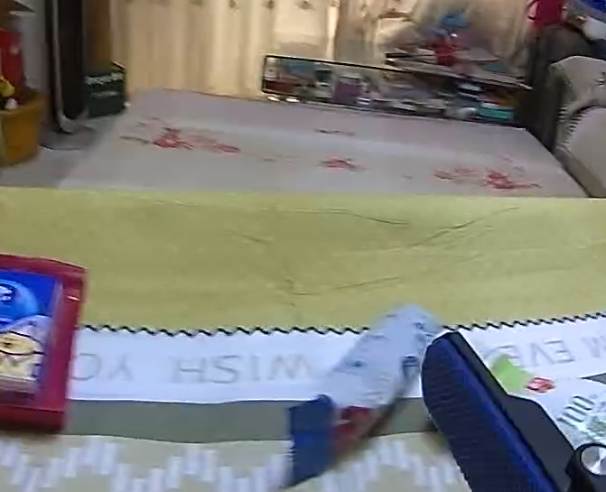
1. Let me know the depth of the point at (183, 467). Measure in cm. Leave out the unit.
21.7
2. Please tell me the depth of the point at (590, 326) as seen from the camera. Measure in cm. Leave out the unit.
31.8
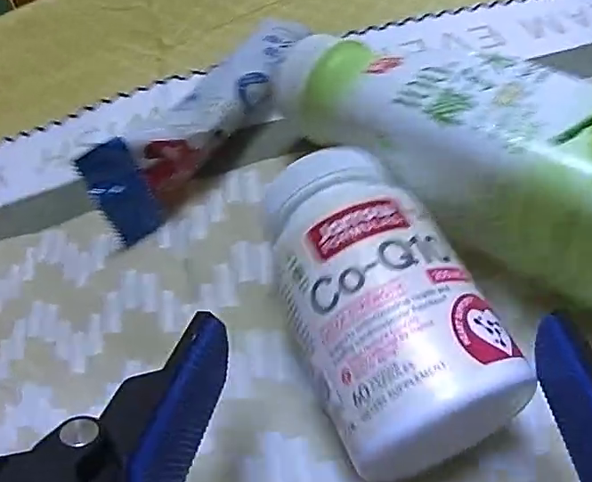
3. Let me know the depth of the point at (587, 470). Measure in cm. Leave out the unit.
7.7
4. Please tell me the depth of the point at (243, 396) as seen from the camera. Measure in cm. Leave out the unit.
15.6
